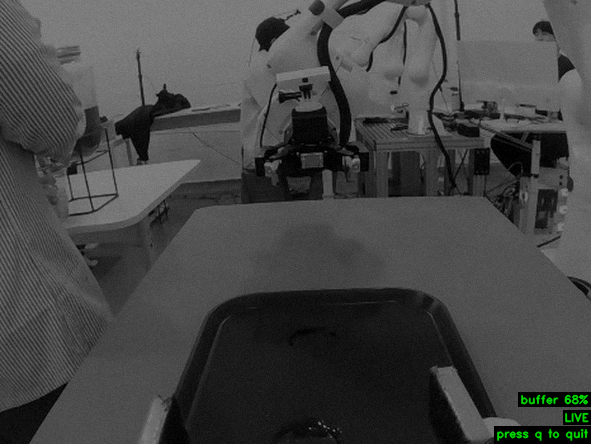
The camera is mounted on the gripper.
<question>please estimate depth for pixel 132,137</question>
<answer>Roughly 3.16 metres from the viewpoint.</answer>
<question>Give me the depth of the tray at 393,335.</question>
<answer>About 0.46 metres from the camera.</answer>
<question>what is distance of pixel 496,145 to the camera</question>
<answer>I'd say 2.87 metres.</answer>
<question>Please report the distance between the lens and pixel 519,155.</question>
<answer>It's 2.69 metres away.</answer>
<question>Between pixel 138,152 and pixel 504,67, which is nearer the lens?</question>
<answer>Pixel 504,67 is closer.</answer>
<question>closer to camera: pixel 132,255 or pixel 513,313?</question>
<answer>Pixel 513,313 is in front.</answer>
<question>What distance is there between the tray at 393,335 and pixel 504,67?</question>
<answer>Roughly 2.34 metres in a straight line.</answer>
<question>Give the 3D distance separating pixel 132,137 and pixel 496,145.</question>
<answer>Roughly 2.55 metres in a straight line.</answer>
